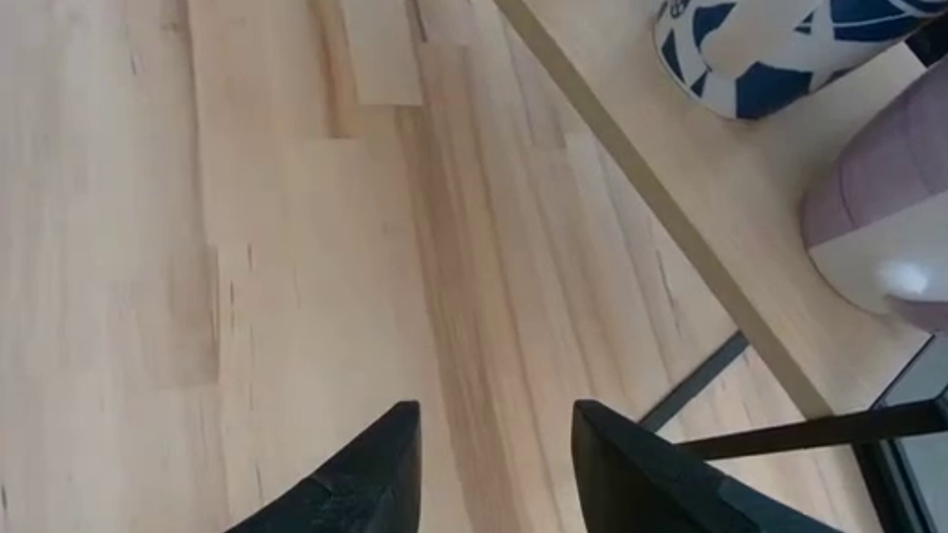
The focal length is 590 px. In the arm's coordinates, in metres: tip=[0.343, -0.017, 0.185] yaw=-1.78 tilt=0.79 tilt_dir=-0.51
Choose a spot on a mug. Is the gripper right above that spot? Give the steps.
Mug: at (754, 43)
Going straight down, the gripper lands at: (353, 509)
Gap right in the picture ≈ 0.101 m
Gap up in the picture ≈ 0.138 m
Picture right, in the arm's axes = (cos(yaw), sin(yaw)) = (cos(-1.78), sin(-1.78)) = (-0.208, -0.978)
Picture up, in the arm's axes = (-sin(yaw), cos(yaw)) = (0.978, -0.208)
Move = gap right × picture right + gap up × picture up = 0.101 × (-0.208, -0.978) + 0.138 × (0.978, -0.208) = (0.114, -0.127) m
Target = tip + move = (0.343, -0.017) + (0.114, -0.127) = (0.457, -0.144) m
Distance to move = √(0.114² + (-0.127)²) = 0.171 m
Lined up (within 0.02 m)? 0.171 ≥ 0.02, so no
